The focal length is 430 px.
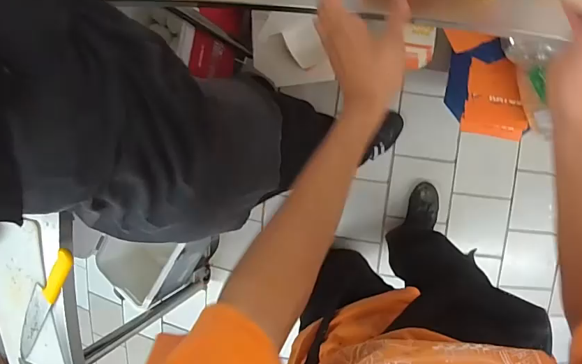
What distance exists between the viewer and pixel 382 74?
38.3 cm

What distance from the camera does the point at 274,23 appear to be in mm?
964

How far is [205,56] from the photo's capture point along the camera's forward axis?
102.1 centimetres

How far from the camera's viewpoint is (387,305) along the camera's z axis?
533 mm

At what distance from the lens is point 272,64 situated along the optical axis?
1.069m
